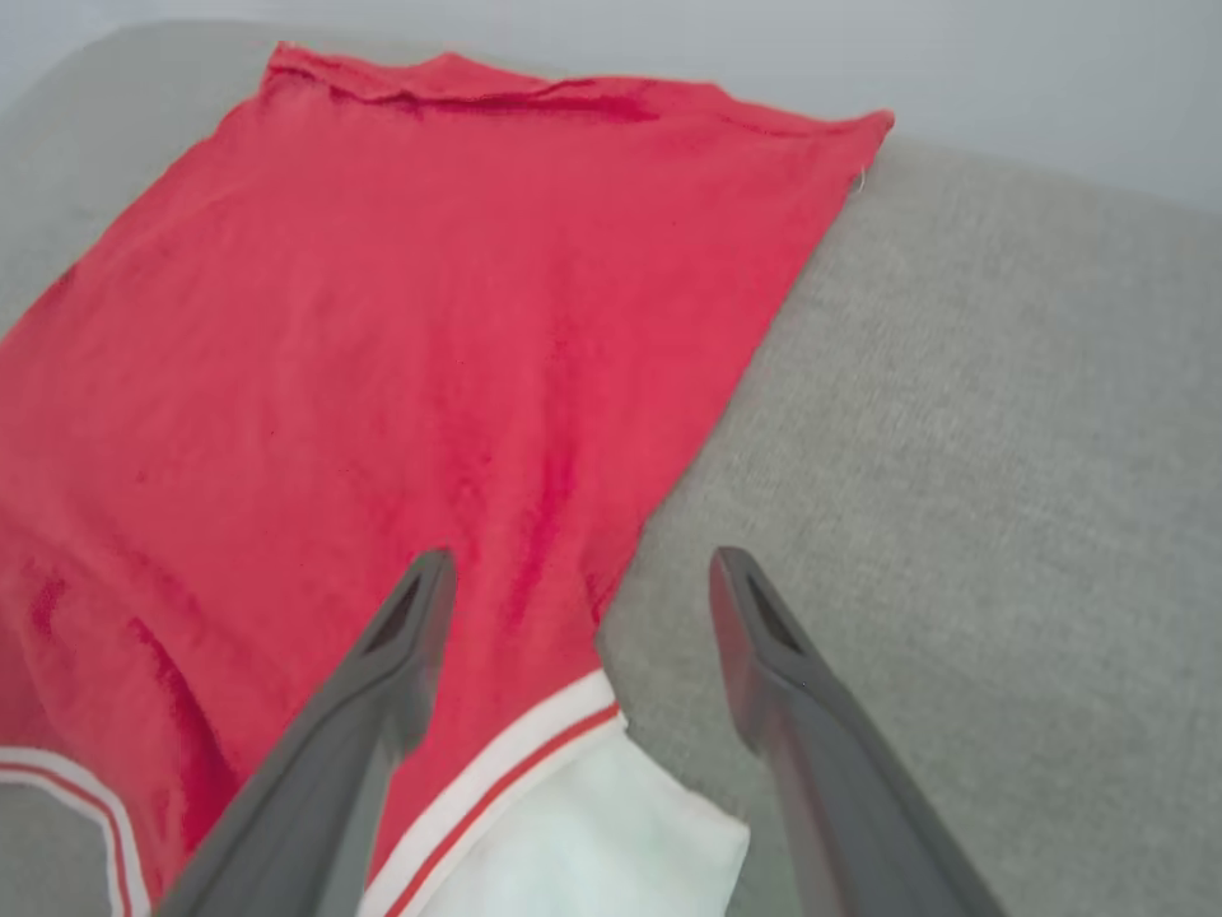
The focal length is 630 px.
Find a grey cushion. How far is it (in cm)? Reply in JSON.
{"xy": [1040, 466], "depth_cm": 20.5}
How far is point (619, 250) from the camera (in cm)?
27.1
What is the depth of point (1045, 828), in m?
0.164
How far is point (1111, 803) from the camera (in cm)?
16.3
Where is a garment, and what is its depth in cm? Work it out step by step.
Pixel: (383, 352)
Opposite edges: (2, 780), (800, 117)
Apparent size = sqrt((800 - 2)^2 + (780 - 117)^2) = 1037 px
Physical size: about 43.9 cm
Depth = focal length * physical size / apparent size = 630 * 43.9 / 1037 = 26.7 cm
